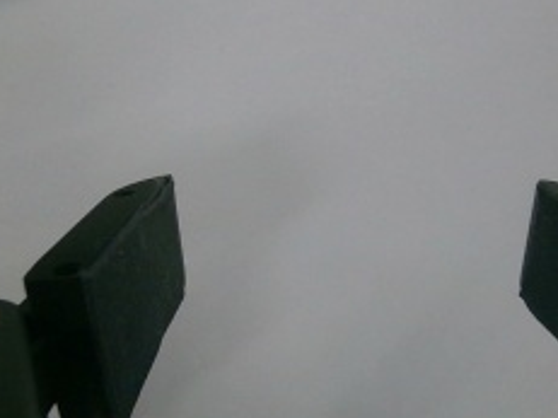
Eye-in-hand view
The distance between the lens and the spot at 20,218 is 148 millimetres.
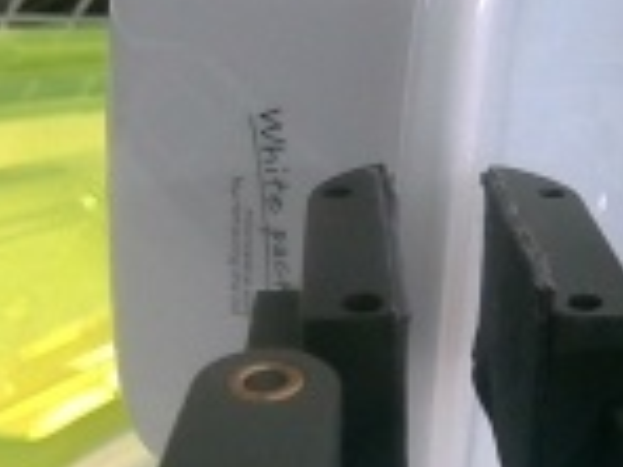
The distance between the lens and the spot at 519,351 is 86 millimetres.
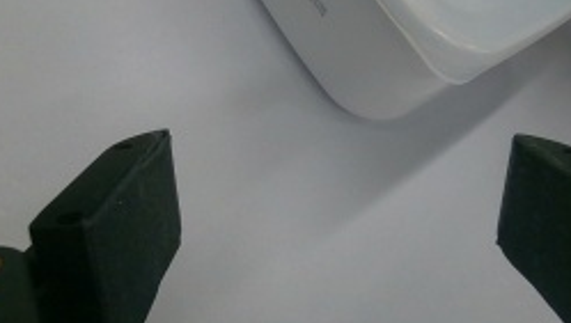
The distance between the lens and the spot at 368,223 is 186 millimetres.
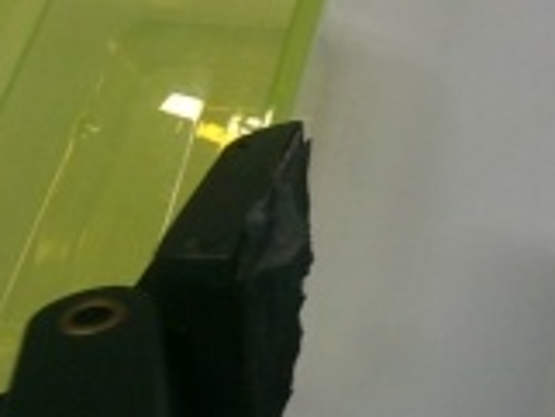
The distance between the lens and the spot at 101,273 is 240 millimetres.
